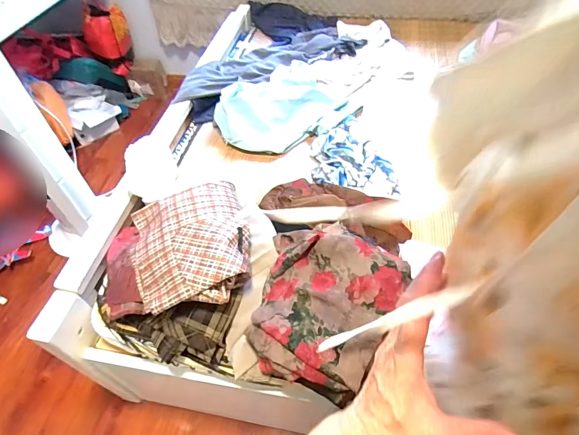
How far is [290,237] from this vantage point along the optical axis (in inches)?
30.03

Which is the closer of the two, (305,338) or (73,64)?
(305,338)

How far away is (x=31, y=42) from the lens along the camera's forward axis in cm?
148.9

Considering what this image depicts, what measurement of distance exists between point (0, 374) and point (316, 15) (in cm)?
172.7

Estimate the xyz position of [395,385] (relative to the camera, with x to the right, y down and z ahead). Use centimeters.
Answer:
(7.6, 12.1, 26.3)

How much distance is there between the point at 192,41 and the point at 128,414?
1618mm

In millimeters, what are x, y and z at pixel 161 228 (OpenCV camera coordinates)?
(-254, 22, 726)

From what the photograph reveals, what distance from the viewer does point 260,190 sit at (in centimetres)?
95.6

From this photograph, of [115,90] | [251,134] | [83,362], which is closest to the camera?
[83,362]

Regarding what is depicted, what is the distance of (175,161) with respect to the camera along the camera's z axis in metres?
1.031

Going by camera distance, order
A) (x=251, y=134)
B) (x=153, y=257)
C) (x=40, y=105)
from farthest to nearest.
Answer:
(x=40, y=105)
(x=251, y=134)
(x=153, y=257)

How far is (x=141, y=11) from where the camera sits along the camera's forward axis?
67.58 inches

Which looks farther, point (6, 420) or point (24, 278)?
point (24, 278)

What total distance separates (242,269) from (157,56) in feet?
5.346

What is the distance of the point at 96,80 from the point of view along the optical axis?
68.62 inches

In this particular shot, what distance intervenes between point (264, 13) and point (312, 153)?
935 mm

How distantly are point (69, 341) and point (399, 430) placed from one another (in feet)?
2.279

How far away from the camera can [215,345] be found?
68.0 centimetres

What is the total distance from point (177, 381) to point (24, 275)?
2.421 feet

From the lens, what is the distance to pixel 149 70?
1.876m

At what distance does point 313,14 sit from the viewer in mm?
1591

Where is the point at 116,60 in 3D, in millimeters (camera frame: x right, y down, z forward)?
(-836, -758, 1764)
